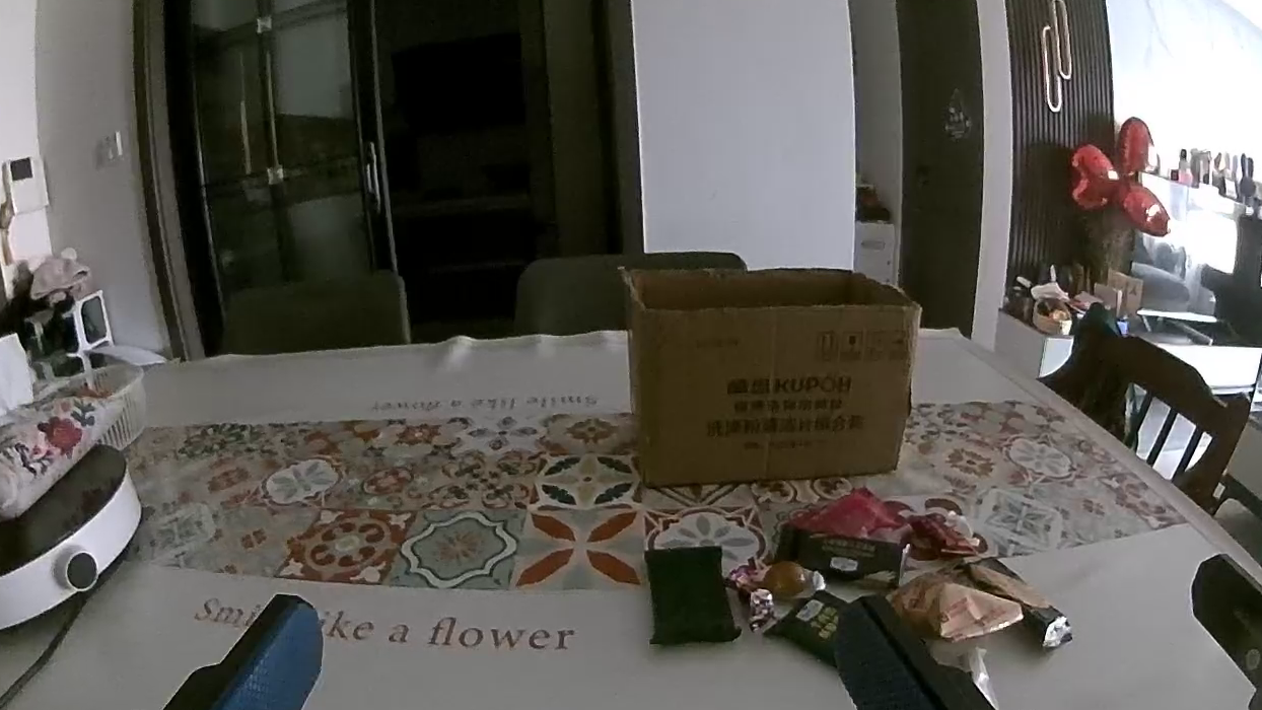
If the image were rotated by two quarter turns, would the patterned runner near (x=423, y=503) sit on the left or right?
right
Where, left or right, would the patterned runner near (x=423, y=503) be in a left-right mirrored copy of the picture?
right
